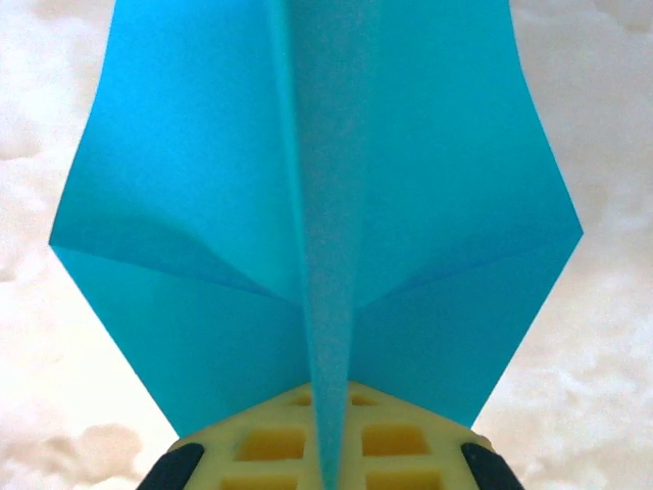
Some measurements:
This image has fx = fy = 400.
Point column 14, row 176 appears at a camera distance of 139 millimetres.
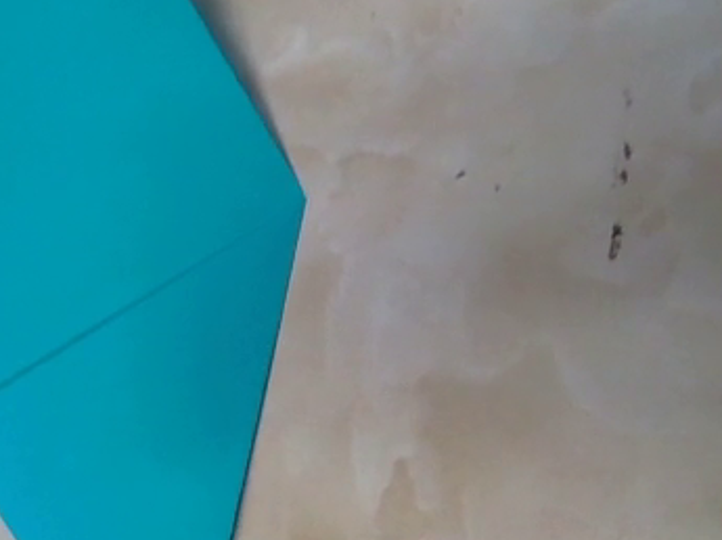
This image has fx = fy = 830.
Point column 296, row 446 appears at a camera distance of 178 millimetres.
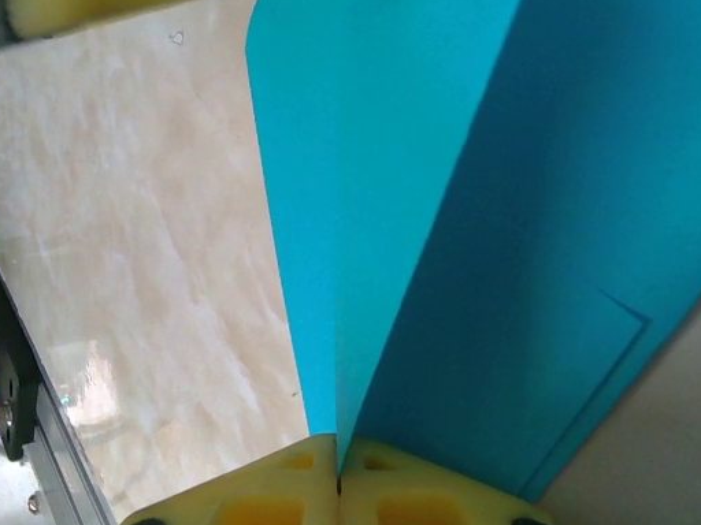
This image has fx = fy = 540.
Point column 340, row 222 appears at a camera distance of 100 millimetres.
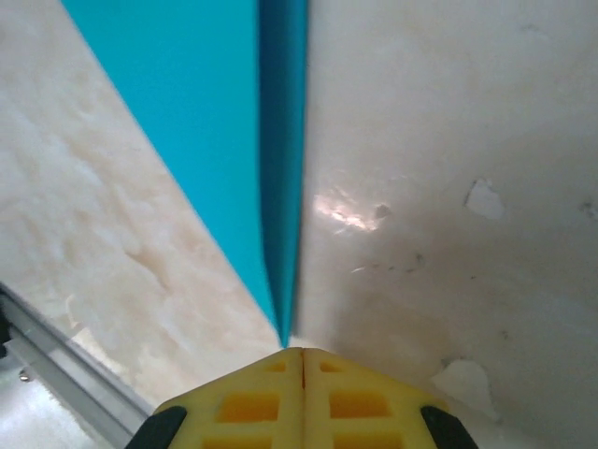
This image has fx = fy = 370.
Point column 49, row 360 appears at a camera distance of 244 millimetres.
